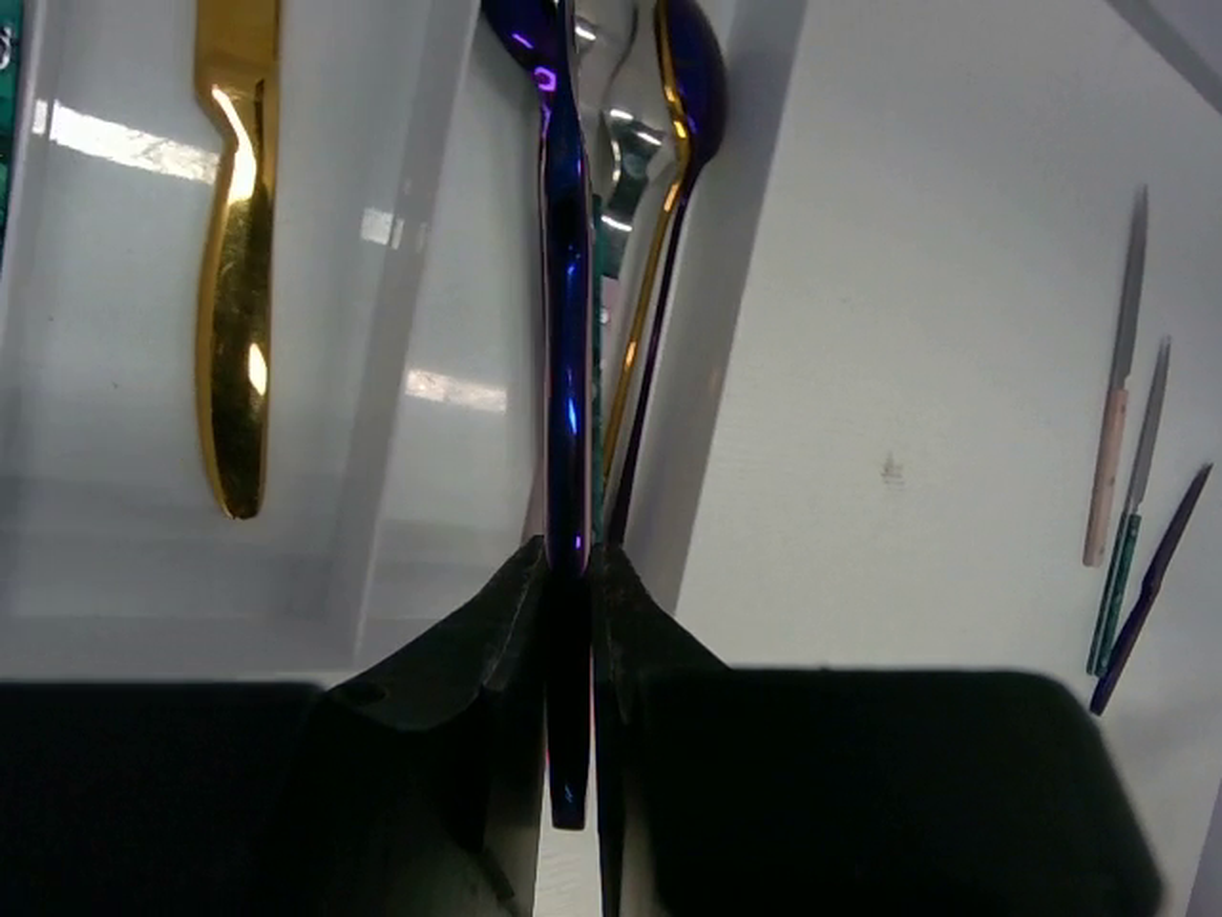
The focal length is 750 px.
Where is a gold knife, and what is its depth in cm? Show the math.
Position in the image: (239, 287)
Opposite edges: (203, 259), (270, 259)
Span in pixels = 270 − 203 = 67 px
True span ≈ 1.5 cm
Distance from the camera = focal length × true span ÷ span in pixels = 750 × 1.5 ÷ 67 = 16.8 cm
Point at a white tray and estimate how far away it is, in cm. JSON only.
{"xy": [411, 383], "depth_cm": 21.7}
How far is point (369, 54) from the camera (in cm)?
19.3
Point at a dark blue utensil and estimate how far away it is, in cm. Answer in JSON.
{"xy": [564, 287], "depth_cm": 11.8}
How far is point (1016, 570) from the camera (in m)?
0.434
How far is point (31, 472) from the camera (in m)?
0.171
